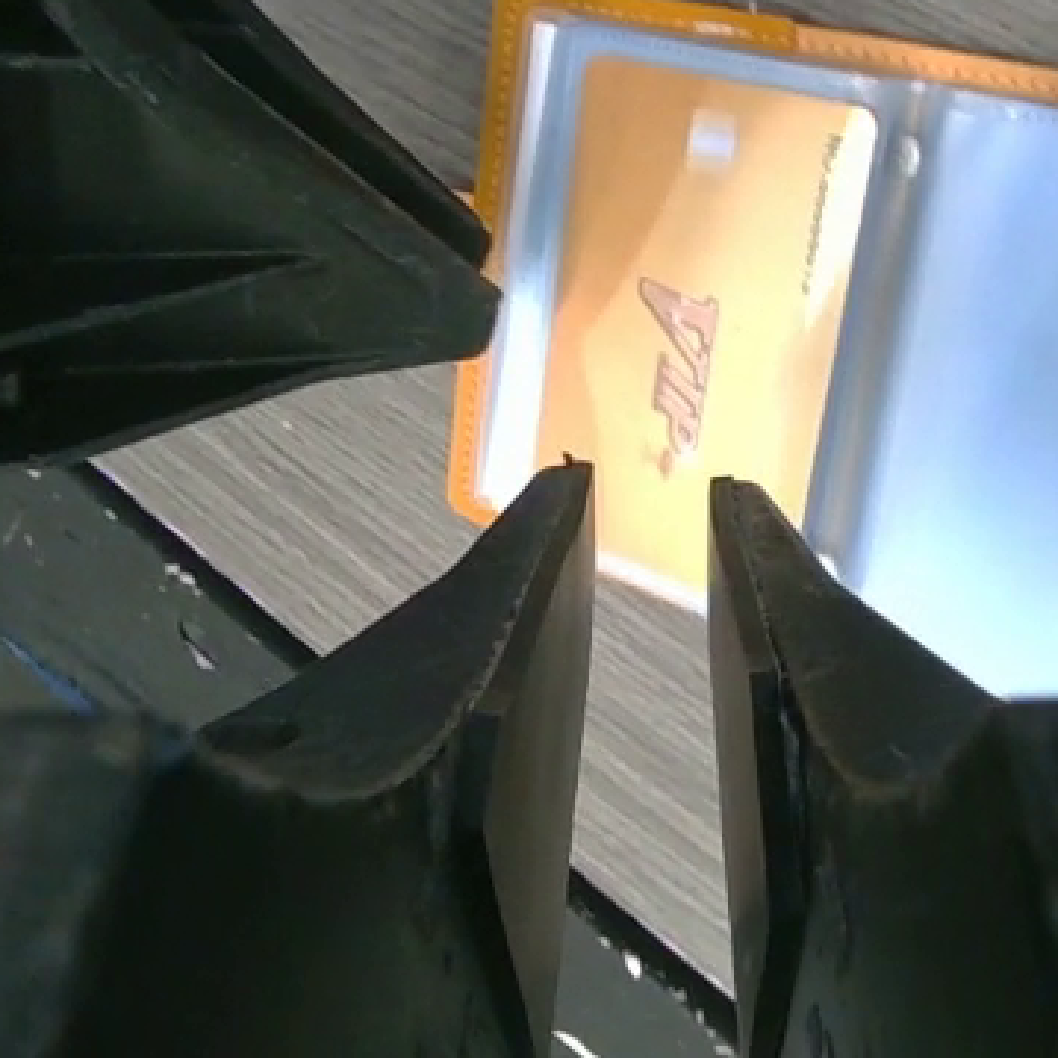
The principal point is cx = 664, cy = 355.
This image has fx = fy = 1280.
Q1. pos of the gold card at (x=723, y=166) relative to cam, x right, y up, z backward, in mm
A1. 9, 30, -203

